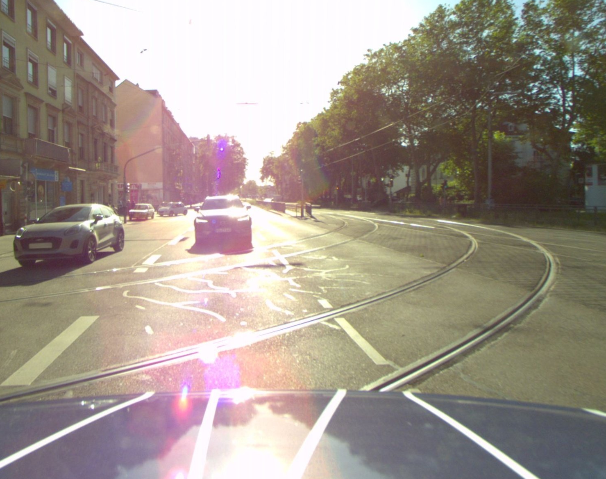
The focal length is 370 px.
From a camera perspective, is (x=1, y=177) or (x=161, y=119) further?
(x=161, y=119)

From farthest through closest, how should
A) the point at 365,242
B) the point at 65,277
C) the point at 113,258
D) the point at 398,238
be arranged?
the point at 398,238 > the point at 365,242 > the point at 113,258 > the point at 65,277

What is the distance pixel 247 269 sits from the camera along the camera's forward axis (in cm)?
842

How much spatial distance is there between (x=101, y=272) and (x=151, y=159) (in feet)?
188

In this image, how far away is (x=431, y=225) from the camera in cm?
1970

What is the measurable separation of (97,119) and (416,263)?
1153 inches

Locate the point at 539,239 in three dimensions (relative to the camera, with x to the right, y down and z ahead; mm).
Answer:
(7228, -115, 14192)

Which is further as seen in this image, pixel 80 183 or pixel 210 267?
pixel 80 183

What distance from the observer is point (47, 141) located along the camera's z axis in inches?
779

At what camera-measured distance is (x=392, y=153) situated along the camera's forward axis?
5685 cm

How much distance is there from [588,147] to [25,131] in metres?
72.0

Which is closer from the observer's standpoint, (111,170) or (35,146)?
(35,146)

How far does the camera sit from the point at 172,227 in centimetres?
2210

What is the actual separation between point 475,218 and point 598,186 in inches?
532

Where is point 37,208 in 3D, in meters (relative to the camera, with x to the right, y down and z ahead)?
(-15.91, -1.75, 19.32)

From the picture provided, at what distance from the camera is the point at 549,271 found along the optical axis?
8852 mm

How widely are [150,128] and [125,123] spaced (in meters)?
4.69

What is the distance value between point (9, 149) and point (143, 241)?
965cm

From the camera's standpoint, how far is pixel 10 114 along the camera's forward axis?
53.0 feet

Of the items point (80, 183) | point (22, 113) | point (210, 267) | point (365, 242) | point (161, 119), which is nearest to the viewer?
point (210, 267)

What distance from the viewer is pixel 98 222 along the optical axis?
347 inches

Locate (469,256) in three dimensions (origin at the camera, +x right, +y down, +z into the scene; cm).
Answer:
(384, 35, 1040)

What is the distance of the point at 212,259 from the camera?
9.53m
